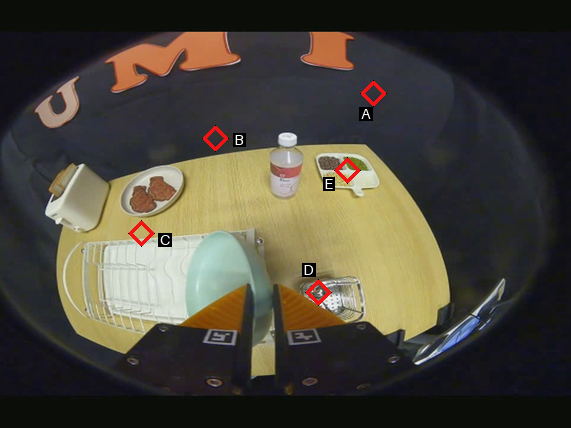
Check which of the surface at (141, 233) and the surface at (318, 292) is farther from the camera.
The surface at (141, 233).
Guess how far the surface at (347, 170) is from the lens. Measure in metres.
About 0.462 m.
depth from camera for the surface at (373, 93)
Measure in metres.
About 0.401 m.
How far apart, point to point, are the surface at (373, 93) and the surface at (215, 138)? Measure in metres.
About 0.474 m.
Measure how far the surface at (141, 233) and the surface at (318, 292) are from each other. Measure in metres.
About 0.412 m.
